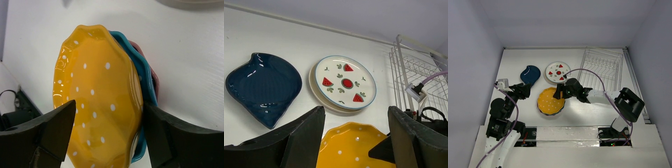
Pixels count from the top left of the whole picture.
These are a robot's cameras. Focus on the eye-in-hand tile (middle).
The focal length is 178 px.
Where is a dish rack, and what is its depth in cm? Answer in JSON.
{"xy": [420, 73], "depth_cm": 82.3}
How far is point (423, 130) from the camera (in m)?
0.090
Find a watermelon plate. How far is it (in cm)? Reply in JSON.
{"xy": [345, 82], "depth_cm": 55.6}
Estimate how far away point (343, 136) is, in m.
0.411
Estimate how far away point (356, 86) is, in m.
0.569
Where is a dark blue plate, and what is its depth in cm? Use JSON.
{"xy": [264, 87], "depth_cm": 41.7}
